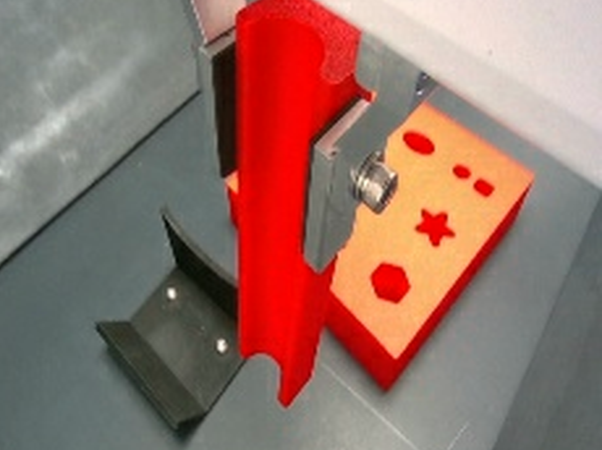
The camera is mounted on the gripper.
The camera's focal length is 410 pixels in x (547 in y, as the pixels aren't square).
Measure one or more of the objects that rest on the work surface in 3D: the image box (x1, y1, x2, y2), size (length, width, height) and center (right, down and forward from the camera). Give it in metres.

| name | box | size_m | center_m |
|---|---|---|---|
| black bracket | [97, 209, 243, 429] | [0.119, 0.110, 0.051] | [-0.120, 0.088, 0.380] |

